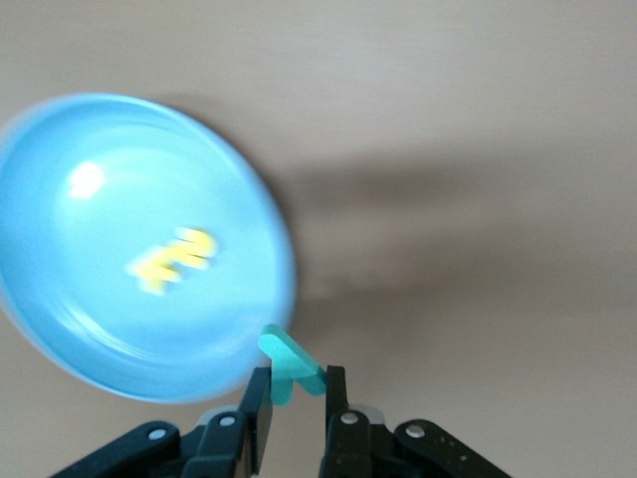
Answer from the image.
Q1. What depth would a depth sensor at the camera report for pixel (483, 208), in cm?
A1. 21.8

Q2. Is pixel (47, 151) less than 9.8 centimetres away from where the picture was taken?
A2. no

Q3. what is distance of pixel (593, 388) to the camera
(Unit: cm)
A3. 24.3

